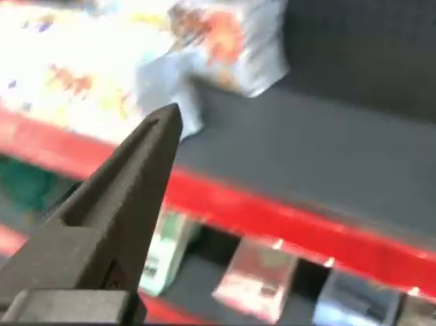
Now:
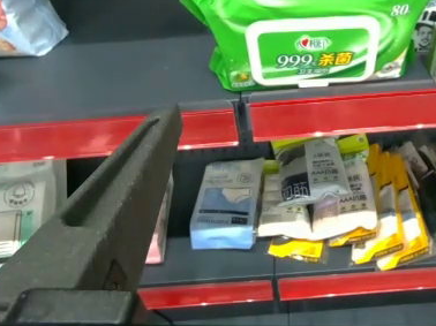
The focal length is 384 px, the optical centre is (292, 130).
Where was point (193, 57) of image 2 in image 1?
[426, 158]
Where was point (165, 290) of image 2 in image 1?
out of view
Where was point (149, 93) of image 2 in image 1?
[373, 201]
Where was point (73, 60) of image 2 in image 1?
[285, 114]
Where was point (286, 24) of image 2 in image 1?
out of view
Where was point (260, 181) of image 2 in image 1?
hidden
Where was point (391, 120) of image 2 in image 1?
out of view
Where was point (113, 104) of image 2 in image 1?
[329, 201]
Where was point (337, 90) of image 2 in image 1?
out of view
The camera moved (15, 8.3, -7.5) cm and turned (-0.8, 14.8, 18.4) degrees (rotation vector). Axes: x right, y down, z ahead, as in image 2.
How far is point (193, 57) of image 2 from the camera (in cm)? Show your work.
Match in image 1: (426, 158)
Lens distortion: small
Without the rotation = (426, 158) rotated by (0.8, -14.8, -18.4) degrees = (324, 125)
Shift in x = 324 − 193 = 131 px
Pixels from centre = 324 − 292 = 32 px
Depth = (focal length × move right − pixels from centre × move ahead) ÷ shift = (384 × 15 − 32 × (-7.5)) ÷ 131 = (5760 − (-240)) ÷ 131 = 6000 ÷ 131 = 45.8 cm
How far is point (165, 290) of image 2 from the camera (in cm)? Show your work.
Match in image 1: out of view, so can't triangulate
Estimated depth ≈ 68.9 cm
